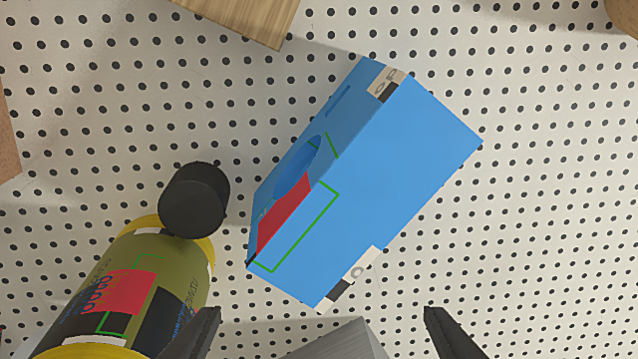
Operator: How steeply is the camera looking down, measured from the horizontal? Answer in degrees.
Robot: 68
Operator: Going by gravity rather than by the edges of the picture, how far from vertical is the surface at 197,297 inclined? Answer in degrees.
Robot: 0
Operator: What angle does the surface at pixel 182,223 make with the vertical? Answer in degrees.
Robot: 90
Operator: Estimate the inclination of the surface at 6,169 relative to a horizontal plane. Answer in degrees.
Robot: 90
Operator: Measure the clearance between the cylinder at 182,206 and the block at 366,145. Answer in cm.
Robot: 1.2
